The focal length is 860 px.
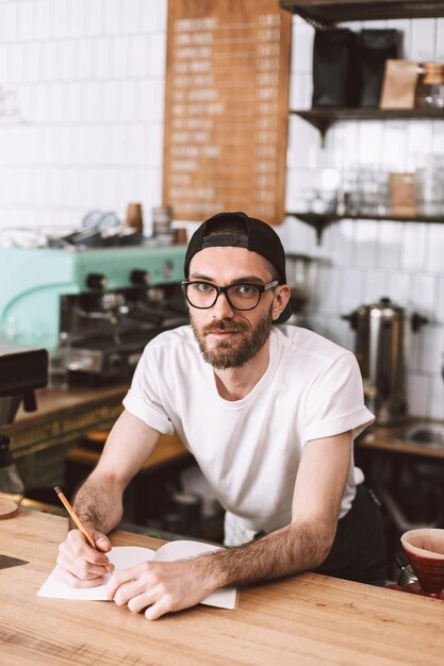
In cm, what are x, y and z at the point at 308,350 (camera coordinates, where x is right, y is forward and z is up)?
(22, 219, -4)

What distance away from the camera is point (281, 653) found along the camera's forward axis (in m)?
1.40

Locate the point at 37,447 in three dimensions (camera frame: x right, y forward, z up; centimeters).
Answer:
(-74, 346, -46)

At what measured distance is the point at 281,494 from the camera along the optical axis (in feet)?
7.30

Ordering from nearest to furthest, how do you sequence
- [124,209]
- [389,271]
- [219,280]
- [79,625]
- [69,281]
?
[79,625], [219,280], [69,281], [389,271], [124,209]

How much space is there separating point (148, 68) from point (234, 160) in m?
0.76

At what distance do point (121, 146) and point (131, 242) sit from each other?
3.62ft

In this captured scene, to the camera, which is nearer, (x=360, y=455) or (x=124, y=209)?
(x=360, y=455)

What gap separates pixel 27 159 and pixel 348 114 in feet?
7.15

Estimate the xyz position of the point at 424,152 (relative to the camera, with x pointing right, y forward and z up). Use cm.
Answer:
(96, 407, 85)

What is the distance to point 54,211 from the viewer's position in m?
5.20

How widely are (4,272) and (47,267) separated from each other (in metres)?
0.20

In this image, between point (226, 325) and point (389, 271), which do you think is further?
point (389, 271)

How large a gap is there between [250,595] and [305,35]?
3.39 meters

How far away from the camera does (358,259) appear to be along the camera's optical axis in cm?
428

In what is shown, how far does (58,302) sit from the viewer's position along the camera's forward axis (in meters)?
3.48

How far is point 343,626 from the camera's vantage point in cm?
150

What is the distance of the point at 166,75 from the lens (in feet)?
15.5

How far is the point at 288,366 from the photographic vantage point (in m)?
2.18

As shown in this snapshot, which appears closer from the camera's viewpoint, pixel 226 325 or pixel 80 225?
pixel 226 325

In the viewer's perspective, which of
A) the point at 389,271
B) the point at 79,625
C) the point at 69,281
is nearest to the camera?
the point at 79,625

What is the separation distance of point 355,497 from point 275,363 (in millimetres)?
500

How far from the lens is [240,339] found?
2057 mm
